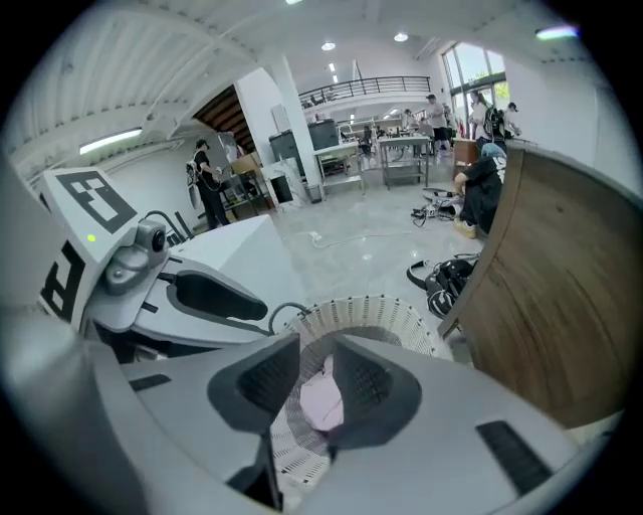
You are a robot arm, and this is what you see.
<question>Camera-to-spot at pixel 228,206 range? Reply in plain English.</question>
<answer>It's about 8.9 feet away.</answer>
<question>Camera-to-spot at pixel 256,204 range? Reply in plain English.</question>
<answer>It's about 9.3 feet away.</answer>
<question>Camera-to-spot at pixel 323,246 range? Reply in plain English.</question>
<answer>It's about 4.3 feet away.</answer>
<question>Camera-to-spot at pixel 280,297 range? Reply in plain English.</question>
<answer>It's about 2.2 feet away.</answer>
